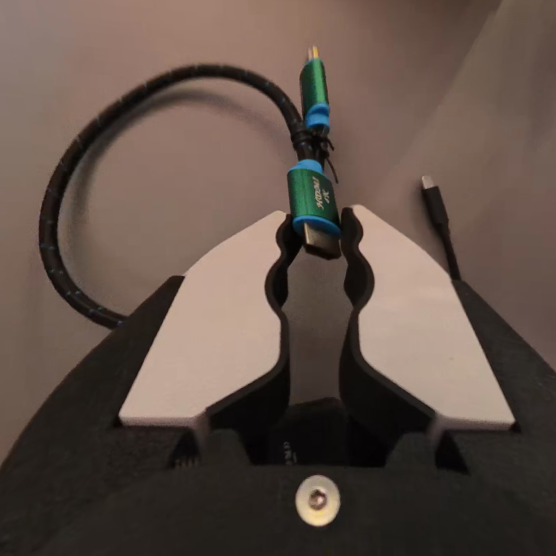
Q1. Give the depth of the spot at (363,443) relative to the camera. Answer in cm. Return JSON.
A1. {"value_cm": 20}

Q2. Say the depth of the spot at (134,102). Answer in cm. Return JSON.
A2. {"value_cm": 19}

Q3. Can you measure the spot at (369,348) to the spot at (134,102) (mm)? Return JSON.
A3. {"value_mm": 183}

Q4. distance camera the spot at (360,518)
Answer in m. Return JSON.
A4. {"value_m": 0.05}

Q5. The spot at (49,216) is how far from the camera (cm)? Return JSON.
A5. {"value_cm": 19}

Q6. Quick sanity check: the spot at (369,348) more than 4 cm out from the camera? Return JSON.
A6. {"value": true}

